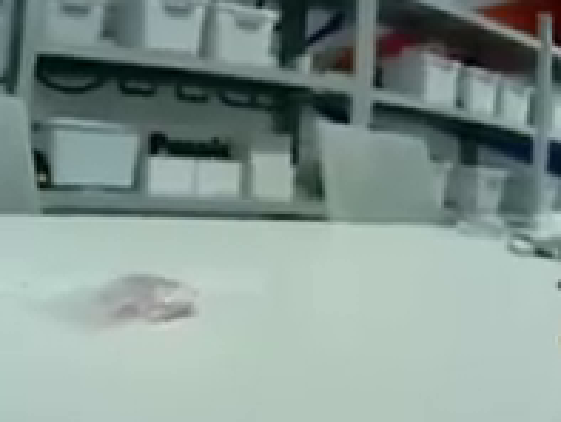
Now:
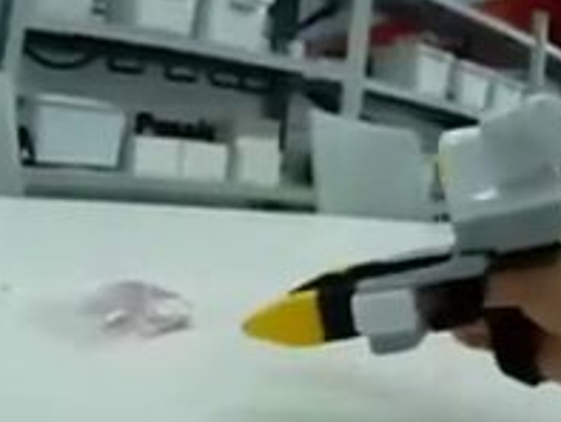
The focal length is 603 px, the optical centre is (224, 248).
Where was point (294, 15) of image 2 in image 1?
[301, 31]
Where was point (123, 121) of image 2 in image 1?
[137, 141]
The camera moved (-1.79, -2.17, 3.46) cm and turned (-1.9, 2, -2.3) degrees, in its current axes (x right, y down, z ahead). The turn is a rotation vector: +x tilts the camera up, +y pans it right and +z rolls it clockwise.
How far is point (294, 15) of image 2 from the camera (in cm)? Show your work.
Match in image 1: (301, 31)
Lens distortion: too large to triangulate
Depth ≈ 344.0 cm
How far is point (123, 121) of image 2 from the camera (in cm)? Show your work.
Match in image 1: (137, 141)
Lens distortion: small
Corrected for the turn = (137, 141) rotated by (1.9, -2, 2.3) degrees = (120, 116)
Parallax in y = 116 - 121 = -5 px, too small to triangulate
Depth ≈ 307.9 cm
